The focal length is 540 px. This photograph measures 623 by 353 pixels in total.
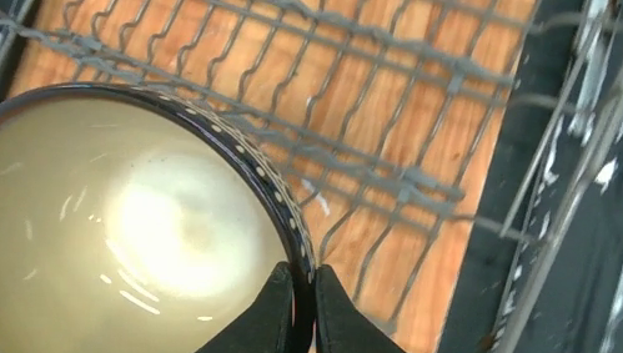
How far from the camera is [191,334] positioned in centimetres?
18.4

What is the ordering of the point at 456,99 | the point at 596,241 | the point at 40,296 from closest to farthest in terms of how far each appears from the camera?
the point at 40,296 < the point at 596,241 < the point at 456,99

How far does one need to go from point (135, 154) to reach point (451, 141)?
25.4 cm

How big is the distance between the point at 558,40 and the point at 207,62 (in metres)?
0.26

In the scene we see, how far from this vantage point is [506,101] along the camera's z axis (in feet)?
1.23

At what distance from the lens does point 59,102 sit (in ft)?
0.46

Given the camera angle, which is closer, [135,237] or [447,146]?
[135,237]

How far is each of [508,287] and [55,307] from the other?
279mm

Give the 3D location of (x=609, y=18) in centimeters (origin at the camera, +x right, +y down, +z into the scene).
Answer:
(20.3, -10.8, 37.2)

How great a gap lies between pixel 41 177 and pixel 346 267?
0.803ft

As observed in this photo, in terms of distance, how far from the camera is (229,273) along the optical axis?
18.6 cm

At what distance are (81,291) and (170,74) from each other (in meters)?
0.28

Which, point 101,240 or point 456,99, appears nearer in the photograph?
point 101,240

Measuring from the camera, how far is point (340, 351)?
0.08 meters

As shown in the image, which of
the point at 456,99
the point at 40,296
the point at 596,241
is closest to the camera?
the point at 40,296

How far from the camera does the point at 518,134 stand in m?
0.37

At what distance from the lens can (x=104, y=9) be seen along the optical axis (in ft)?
1.52

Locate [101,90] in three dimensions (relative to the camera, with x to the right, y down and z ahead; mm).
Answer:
(-53, -22, 136)

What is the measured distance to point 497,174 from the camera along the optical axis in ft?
1.22

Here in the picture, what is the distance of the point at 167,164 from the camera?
7.20 inches

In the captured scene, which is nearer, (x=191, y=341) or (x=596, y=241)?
(x=191, y=341)

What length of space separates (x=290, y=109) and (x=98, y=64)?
17.0cm

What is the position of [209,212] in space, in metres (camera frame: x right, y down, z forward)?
(-0.036, 0.013, 0.187)
